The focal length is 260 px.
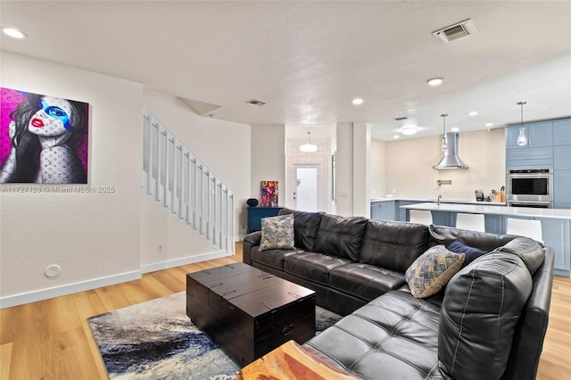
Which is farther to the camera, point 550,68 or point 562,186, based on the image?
point 562,186

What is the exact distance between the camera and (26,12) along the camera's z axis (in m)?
2.09

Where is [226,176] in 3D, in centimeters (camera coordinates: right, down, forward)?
(-129, -30, 575)

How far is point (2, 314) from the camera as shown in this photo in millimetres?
2645

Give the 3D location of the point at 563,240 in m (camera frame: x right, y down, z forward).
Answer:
(3.98, 0.72, 3.79)

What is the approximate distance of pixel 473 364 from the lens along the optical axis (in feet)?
3.56

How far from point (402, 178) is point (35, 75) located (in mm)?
8089

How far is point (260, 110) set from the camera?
4.77 metres

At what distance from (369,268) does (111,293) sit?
118 inches

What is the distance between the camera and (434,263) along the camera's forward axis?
6.87 ft

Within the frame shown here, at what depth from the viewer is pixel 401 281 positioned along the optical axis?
242 centimetres

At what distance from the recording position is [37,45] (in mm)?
2602

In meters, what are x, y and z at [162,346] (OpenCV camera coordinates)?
(-1.00, 1.27, 2.15)

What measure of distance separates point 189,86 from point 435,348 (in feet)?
12.4

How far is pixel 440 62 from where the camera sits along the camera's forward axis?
2.82 m

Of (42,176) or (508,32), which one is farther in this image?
(42,176)

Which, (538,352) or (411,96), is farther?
(411,96)

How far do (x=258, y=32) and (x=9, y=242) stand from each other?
11.0 ft

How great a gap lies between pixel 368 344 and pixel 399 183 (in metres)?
7.28

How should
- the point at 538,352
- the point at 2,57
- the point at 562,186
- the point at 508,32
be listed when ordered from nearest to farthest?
the point at 538,352 < the point at 508,32 < the point at 2,57 < the point at 562,186

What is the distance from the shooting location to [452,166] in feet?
21.6

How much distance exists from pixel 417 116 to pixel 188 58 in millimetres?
4274

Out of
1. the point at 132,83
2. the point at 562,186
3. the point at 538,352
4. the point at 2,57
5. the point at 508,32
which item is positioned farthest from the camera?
the point at 562,186
